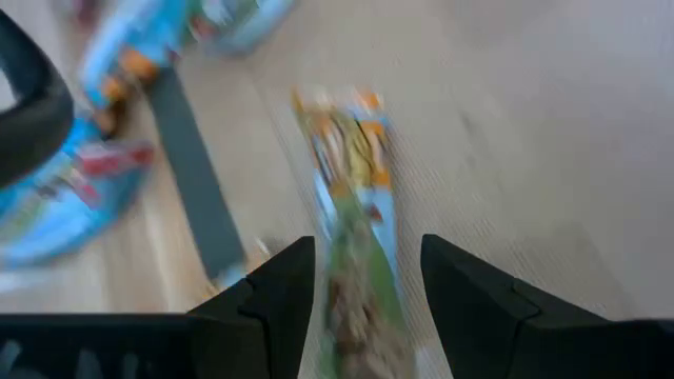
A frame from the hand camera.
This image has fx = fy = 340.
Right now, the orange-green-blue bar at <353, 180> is 3 centimetres from the gripper tips.
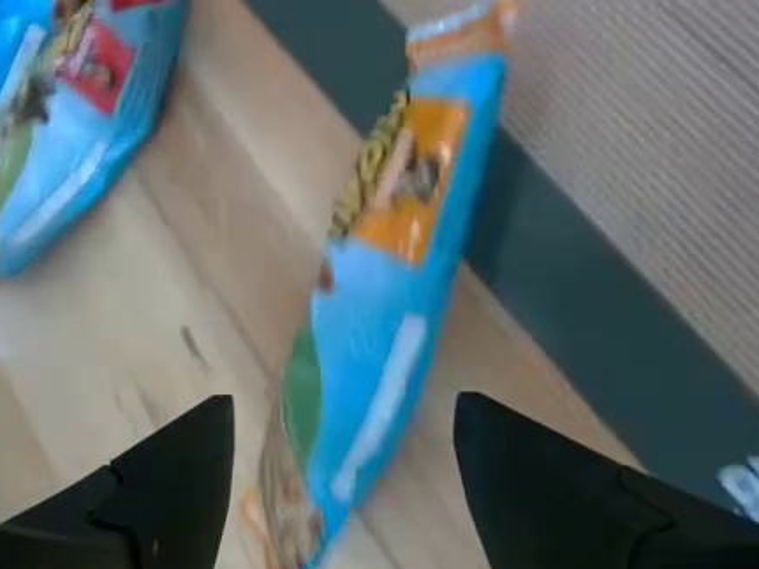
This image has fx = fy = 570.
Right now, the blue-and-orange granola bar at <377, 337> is 2 centimetres from the gripper tips.
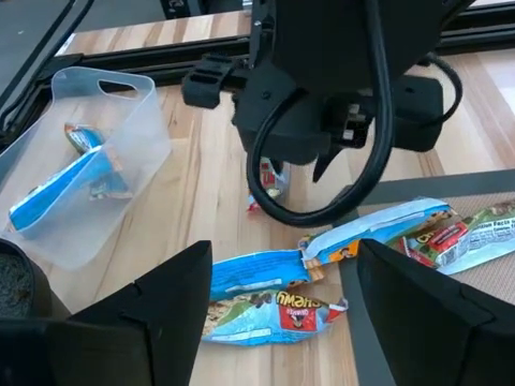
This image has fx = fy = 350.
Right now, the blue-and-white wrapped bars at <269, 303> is 16 centimetres from the gripper tips.
